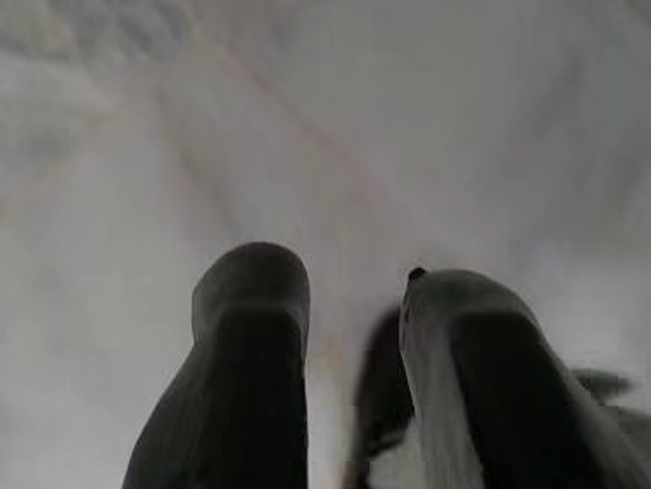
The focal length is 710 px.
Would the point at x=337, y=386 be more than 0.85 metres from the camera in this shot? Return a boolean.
false
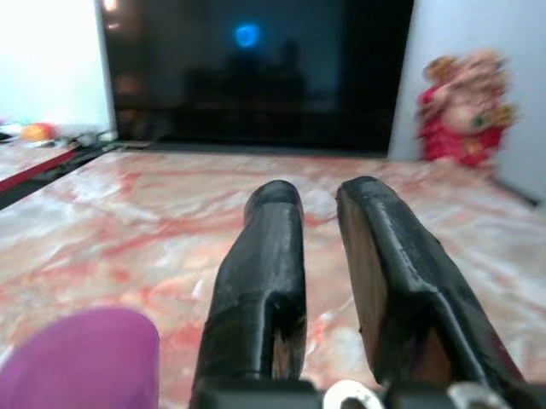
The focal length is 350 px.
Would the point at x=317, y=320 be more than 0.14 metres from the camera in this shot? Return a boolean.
true
